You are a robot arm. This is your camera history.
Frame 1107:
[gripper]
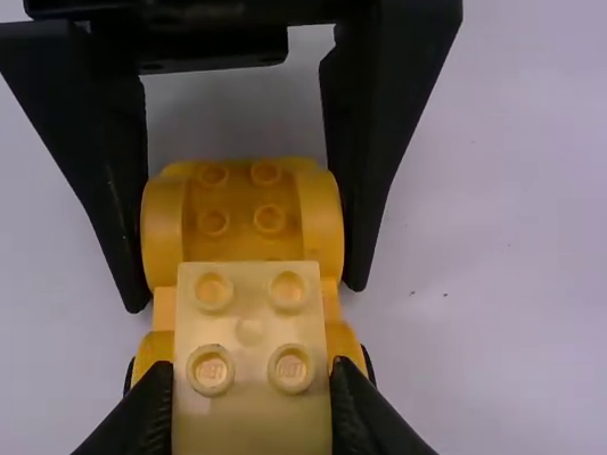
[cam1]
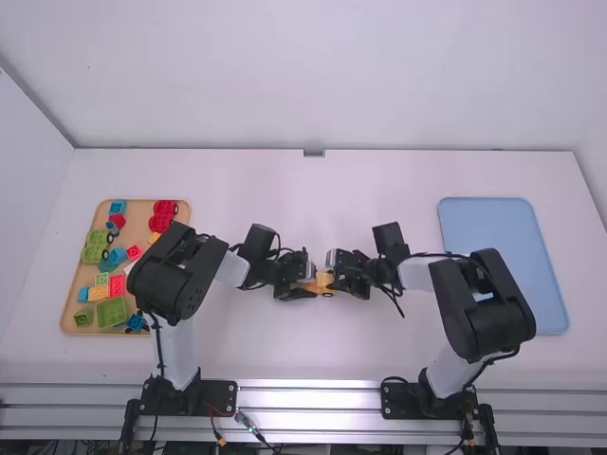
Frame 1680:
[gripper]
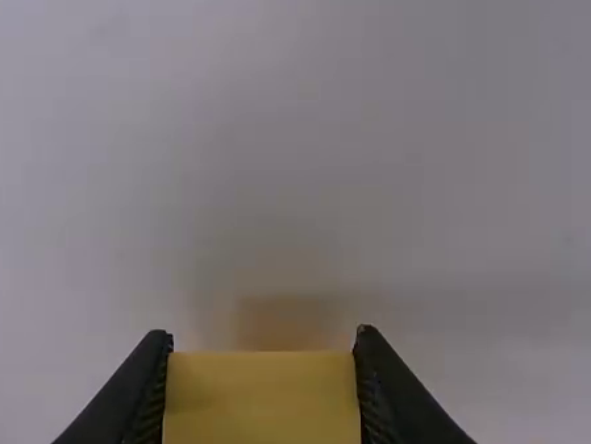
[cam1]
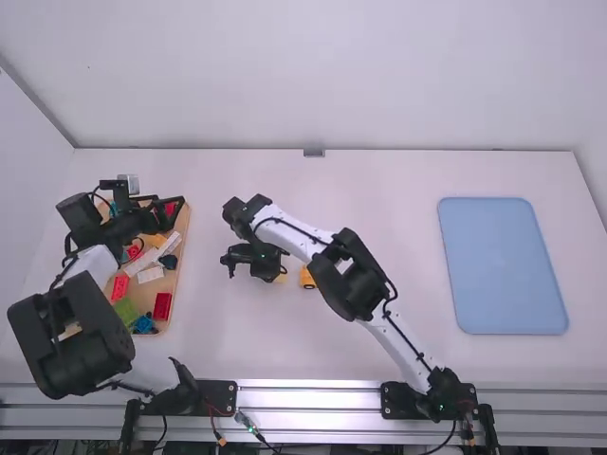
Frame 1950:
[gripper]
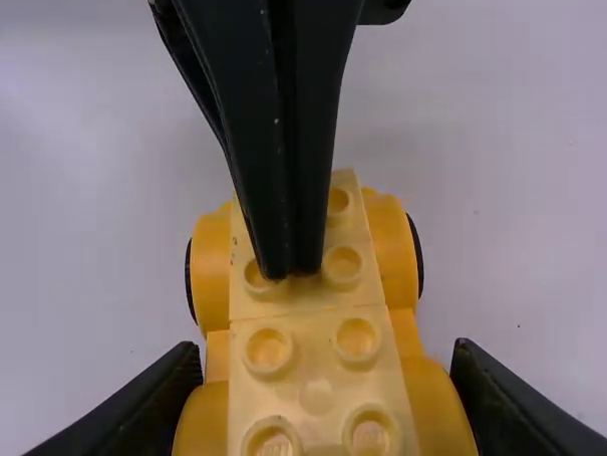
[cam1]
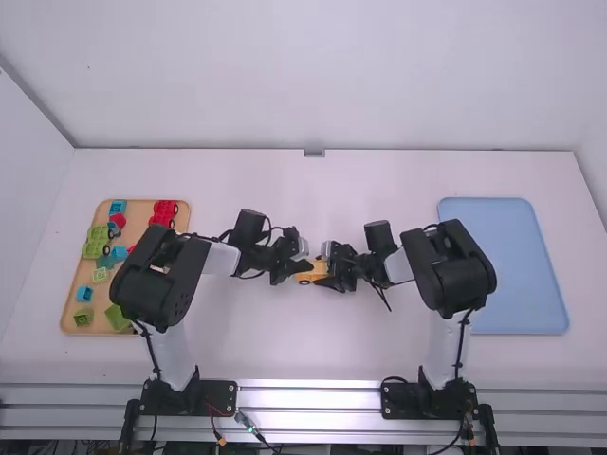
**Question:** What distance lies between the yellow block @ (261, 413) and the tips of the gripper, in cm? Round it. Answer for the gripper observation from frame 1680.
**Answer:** 1

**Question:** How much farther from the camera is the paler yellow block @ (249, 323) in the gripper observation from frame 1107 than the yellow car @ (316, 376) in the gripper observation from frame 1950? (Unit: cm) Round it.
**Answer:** 2

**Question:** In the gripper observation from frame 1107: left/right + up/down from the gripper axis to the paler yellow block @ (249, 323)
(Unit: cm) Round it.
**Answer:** left 0 and up 1

